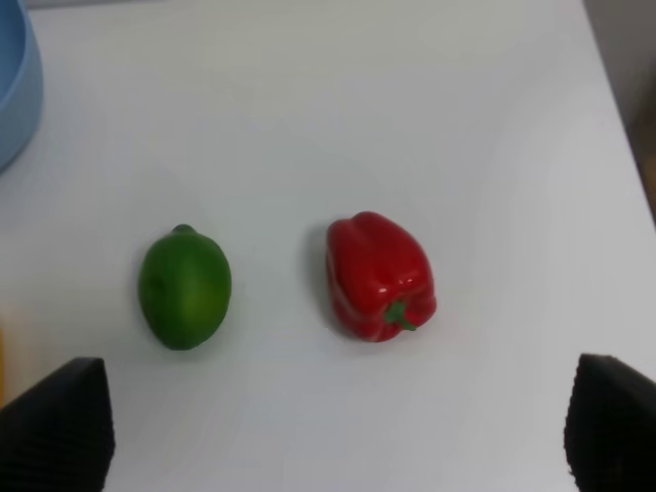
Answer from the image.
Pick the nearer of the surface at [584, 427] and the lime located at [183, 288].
the surface at [584, 427]

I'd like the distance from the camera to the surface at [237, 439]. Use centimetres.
43.3 centimetres

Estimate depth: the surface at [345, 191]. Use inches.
19.6 inches

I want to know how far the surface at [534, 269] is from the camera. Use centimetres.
47.0 centimetres

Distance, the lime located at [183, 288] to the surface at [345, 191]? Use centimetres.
15.9 centimetres

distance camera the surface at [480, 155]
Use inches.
19.9 inches

